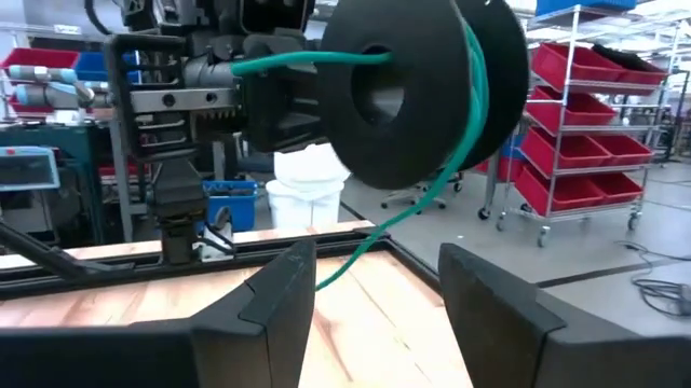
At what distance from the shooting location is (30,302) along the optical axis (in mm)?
480

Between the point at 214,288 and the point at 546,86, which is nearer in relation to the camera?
the point at 214,288

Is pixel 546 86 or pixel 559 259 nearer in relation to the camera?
pixel 559 259

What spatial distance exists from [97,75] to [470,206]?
393.6 centimetres

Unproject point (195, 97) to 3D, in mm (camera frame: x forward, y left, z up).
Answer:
(171, 75, 49)

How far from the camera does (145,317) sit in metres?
0.450

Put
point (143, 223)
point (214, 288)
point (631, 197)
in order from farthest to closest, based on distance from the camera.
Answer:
1. point (631, 197)
2. point (143, 223)
3. point (214, 288)

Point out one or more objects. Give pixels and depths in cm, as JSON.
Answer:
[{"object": "black spool", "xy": [425, 80], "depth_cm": 10.0}]

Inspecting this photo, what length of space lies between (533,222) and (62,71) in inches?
146.23

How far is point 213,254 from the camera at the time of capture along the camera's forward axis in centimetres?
58.6

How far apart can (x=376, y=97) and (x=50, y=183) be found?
2425 millimetres

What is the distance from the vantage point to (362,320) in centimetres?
44.8

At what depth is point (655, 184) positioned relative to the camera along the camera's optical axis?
163.39 inches

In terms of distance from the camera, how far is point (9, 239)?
470 millimetres

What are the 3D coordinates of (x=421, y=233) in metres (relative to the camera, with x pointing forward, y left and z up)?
(2.990, -0.634, -0.321)

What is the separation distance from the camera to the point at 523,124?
295.3 cm

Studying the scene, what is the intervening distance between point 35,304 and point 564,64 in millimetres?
3038

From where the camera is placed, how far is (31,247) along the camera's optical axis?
1.586 ft
